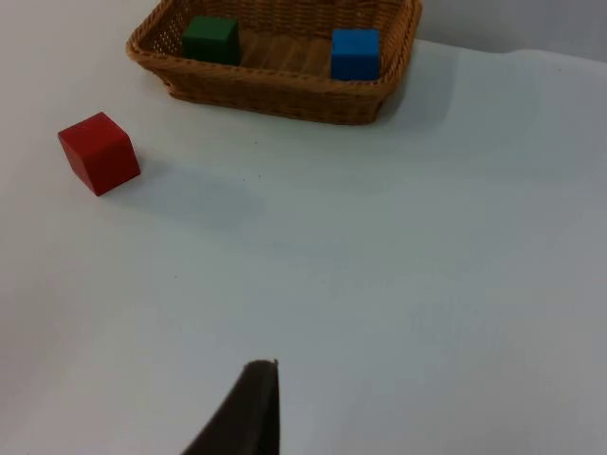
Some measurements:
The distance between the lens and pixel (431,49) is 711mm.
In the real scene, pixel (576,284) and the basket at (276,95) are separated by 336mm, point to point.
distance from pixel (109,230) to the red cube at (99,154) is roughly 71mm
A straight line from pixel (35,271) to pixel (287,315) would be 221mm long.
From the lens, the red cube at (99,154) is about 528mm away.
